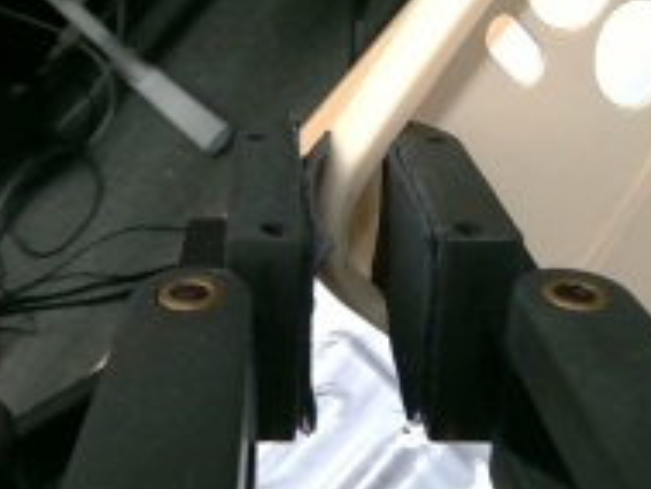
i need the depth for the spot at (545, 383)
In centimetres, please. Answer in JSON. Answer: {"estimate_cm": 6.9}
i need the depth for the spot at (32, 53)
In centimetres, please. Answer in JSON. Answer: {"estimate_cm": 174.9}
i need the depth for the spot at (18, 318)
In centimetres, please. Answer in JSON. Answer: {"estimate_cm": 154.4}
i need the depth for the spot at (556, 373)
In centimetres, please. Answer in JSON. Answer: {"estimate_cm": 6.7}
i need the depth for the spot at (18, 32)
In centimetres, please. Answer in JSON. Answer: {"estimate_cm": 169.0}
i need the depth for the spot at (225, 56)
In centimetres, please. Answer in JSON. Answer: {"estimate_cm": 160.0}
